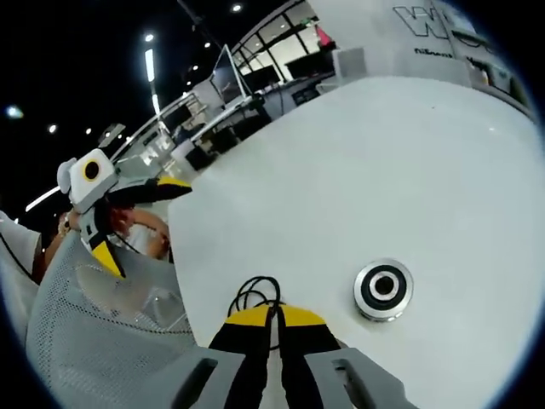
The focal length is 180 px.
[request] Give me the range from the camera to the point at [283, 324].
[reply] The depth is 7.9 cm.
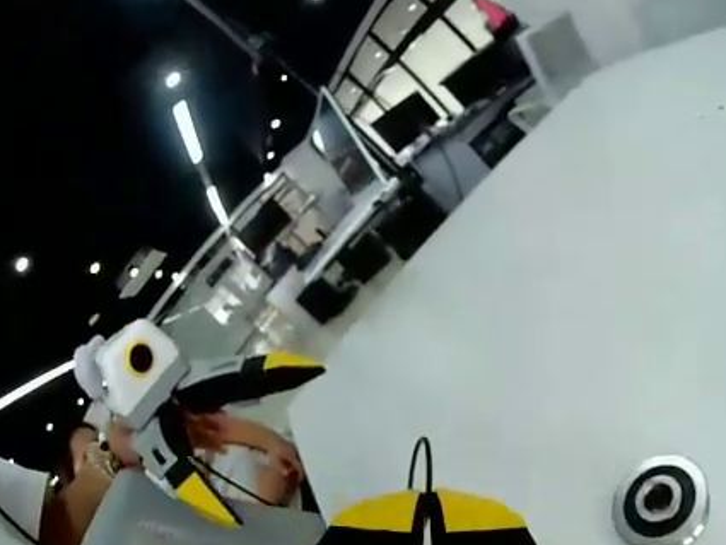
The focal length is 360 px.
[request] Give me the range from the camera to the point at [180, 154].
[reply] The depth is 357.7 cm.
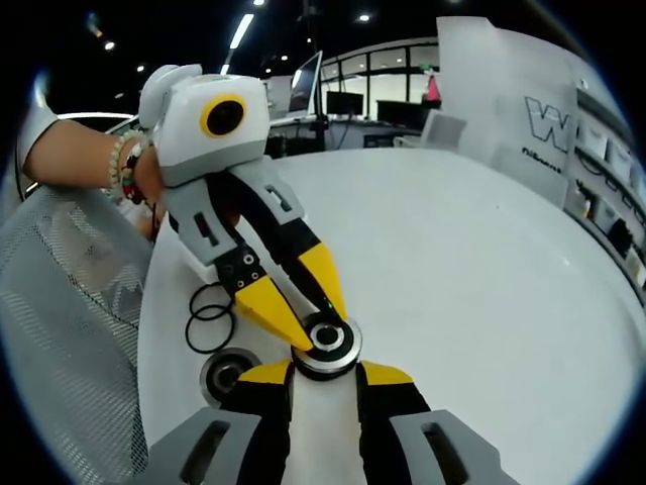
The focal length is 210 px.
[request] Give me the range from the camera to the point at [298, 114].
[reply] The depth is 63.2 cm.
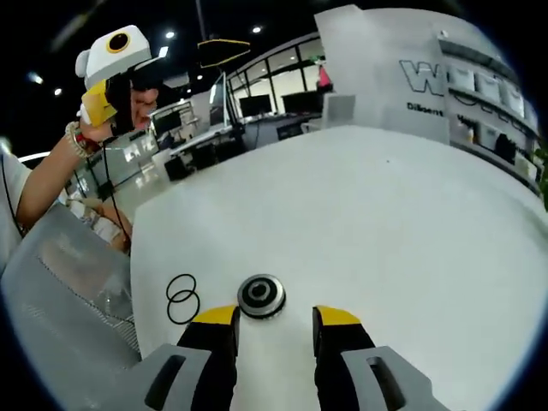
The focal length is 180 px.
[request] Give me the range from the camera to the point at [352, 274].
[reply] The depth is 16.4 cm.
